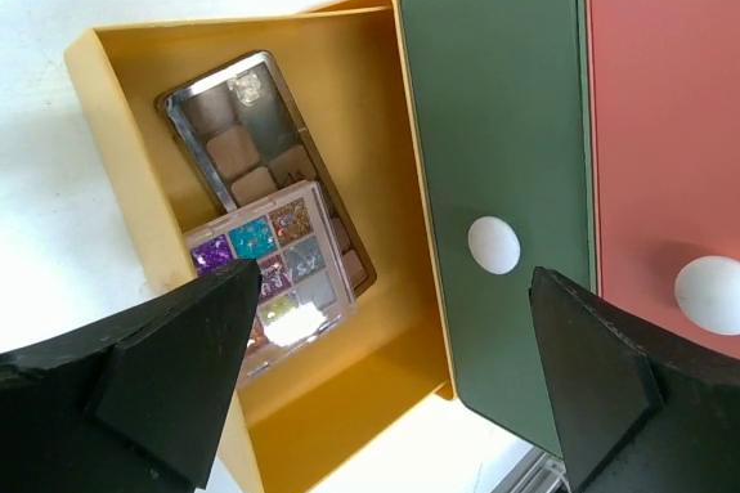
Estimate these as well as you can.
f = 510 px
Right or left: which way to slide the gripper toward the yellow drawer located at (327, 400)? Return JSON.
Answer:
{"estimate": "left"}
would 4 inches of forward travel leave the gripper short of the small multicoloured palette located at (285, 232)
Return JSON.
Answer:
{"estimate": false}
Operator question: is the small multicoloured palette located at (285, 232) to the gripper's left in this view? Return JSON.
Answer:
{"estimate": true}
